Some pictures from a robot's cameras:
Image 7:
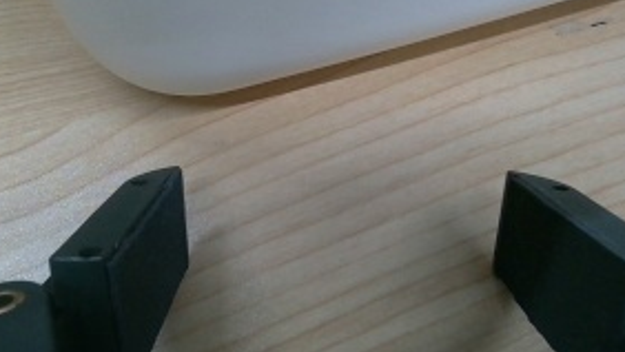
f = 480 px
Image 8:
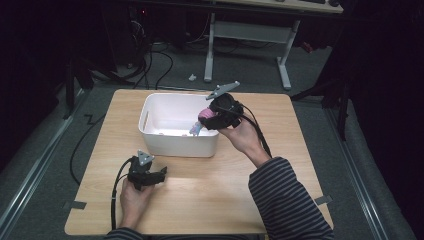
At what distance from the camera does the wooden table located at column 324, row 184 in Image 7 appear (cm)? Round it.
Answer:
12
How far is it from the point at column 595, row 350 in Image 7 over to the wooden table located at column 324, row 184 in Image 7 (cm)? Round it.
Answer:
6
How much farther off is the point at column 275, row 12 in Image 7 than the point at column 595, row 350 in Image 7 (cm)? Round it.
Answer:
3
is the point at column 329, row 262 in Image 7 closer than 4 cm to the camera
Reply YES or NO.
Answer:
NO.
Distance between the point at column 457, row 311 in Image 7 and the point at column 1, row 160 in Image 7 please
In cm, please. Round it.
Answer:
11
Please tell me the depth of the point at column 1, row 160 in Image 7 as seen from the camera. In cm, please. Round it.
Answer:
12
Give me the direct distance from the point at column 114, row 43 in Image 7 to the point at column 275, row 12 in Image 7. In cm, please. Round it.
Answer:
4
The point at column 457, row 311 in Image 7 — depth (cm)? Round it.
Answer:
10
